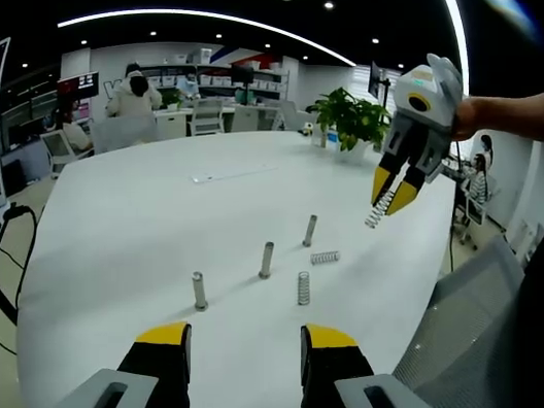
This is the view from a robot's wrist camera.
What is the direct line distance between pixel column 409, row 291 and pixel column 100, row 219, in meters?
Best guess: 0.616 meters.
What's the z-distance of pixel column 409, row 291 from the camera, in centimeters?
It's 29.9 centimeters away.
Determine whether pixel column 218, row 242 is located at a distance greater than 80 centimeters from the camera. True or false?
false
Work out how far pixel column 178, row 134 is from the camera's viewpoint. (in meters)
The depth is 2.703 meters.
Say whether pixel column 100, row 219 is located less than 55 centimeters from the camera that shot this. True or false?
true
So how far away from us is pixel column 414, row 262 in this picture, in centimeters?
Somewhere near 36.9 centimeters.
